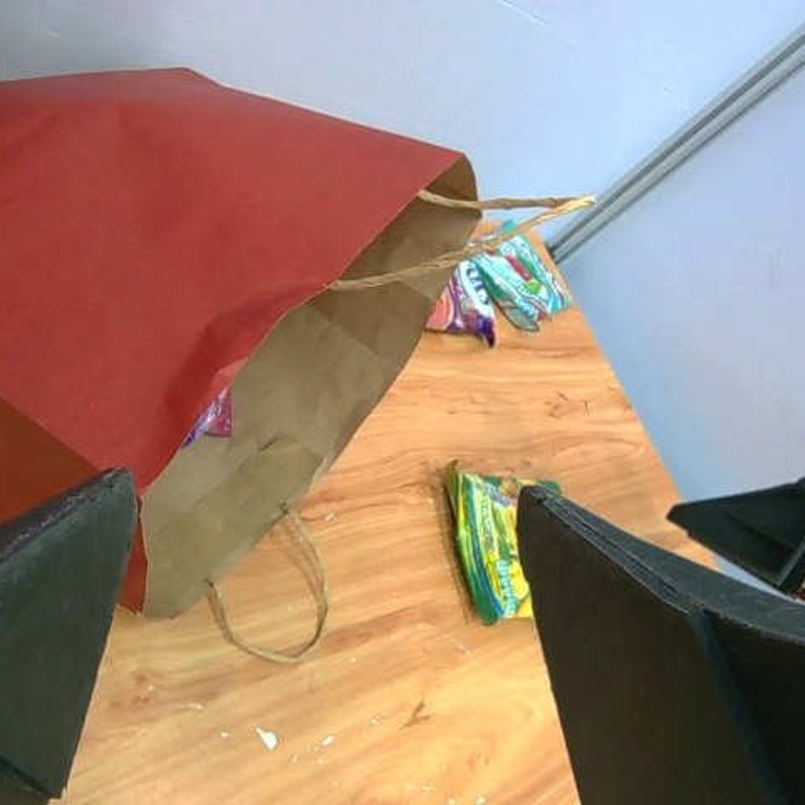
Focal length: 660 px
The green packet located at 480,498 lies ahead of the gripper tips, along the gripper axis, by 214 mm.
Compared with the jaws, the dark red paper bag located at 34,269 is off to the left.
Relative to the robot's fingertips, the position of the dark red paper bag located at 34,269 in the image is higher.
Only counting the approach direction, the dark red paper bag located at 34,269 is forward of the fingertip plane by 127 mm.
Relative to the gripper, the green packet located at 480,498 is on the right.
